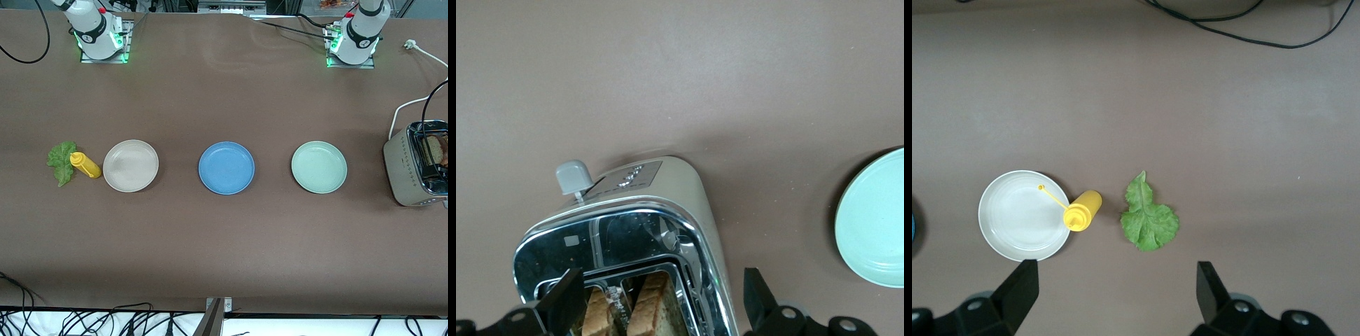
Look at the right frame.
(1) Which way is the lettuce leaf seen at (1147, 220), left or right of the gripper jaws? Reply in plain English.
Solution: Should be right.
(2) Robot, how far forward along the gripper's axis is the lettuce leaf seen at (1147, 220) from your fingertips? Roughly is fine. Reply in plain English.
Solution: The lettuce leaf seen at (1147, 220) is 40cm ahead.
